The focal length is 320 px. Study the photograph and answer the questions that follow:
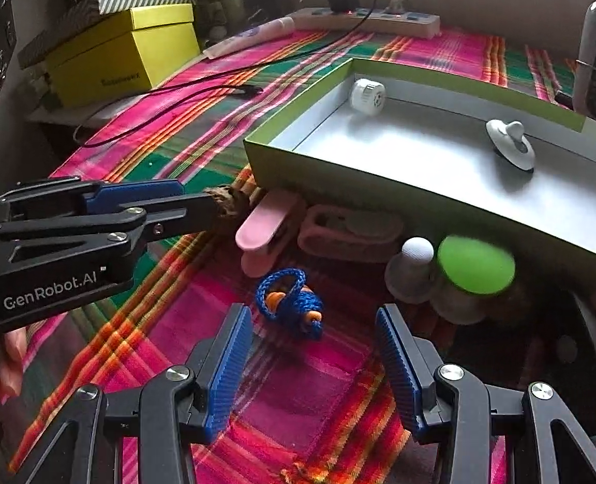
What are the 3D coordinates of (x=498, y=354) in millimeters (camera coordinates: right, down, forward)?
(86, 49, 111)

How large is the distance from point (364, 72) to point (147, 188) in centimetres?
20.0

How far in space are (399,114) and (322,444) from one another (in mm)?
229

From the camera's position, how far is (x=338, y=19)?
410mm

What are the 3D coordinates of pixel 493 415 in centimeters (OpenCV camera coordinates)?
(4.9, 4.4, 6.0)

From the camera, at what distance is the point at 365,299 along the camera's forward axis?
142 millimetres

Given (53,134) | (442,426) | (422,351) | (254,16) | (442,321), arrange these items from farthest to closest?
1. (53,134)
2. (254,16)
3. (442,321)
4. (422,351)
5. (442,426)

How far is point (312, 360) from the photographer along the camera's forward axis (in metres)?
0.13

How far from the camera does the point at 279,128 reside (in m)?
0.19

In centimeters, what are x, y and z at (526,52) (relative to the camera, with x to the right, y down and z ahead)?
(34.4, -28.5, 32.3)

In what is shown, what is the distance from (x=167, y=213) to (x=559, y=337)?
0.18 meters

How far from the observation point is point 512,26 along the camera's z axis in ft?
1.20

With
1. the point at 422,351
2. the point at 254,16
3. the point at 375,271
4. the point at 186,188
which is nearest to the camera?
the point at 422,351

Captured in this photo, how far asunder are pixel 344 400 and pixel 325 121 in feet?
0.65

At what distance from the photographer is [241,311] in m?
0.11

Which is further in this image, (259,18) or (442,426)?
(259,18)

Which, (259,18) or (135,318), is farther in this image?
(259,18)

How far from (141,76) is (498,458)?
1.738 ft

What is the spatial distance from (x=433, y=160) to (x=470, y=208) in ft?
0.28

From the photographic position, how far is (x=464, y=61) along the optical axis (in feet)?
0.98

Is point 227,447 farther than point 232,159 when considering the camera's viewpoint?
No

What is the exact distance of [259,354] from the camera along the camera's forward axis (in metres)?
0.13

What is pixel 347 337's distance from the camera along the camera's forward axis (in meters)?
0.13
